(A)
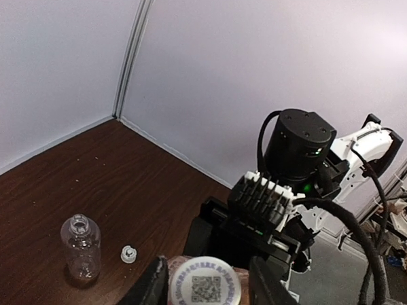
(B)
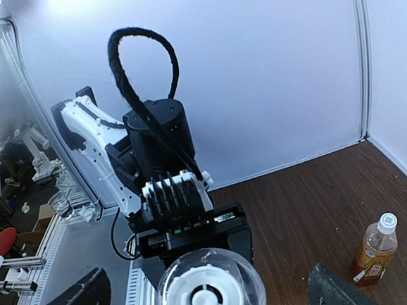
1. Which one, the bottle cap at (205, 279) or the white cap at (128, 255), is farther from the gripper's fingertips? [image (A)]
The white cap.
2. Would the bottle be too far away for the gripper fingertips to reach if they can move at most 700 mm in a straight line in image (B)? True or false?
False.
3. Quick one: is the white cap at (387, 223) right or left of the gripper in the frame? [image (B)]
Right.
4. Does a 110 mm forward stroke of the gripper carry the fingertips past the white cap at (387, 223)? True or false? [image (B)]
False.
